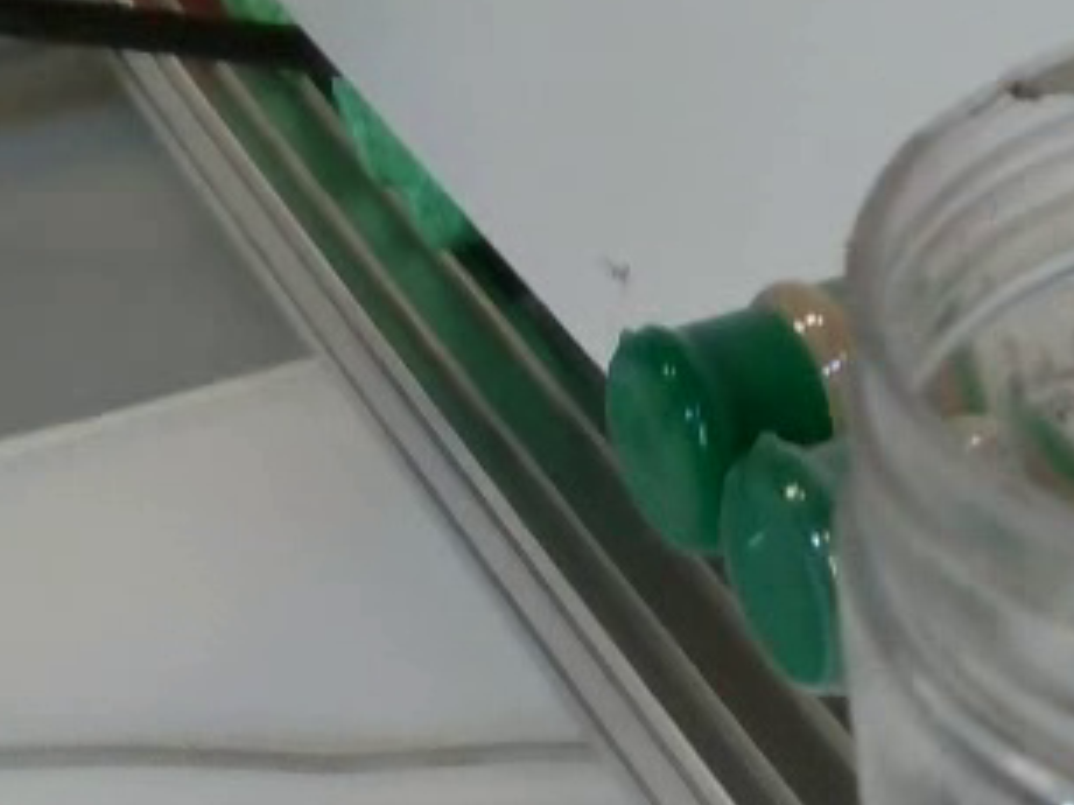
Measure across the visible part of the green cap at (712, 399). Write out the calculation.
Real size ≈ 3.7 cm
Endpoints: (627, 485), (788, 324)
Size in the image = √((788 - 627)² + (485 - 324)²) = 228 px
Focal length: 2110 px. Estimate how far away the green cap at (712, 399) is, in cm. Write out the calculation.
Depth = focal length × real size / size in the image = 2110 × 3.7 / 228 = 34.2 cm
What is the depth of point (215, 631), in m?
0.821
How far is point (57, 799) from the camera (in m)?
0.757
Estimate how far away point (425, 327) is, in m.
0.855
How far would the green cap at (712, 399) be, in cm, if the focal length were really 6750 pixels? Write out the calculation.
Depth = focal length × real size / size in the image = 6750 × 3.7 / 228 = 109.5 cm
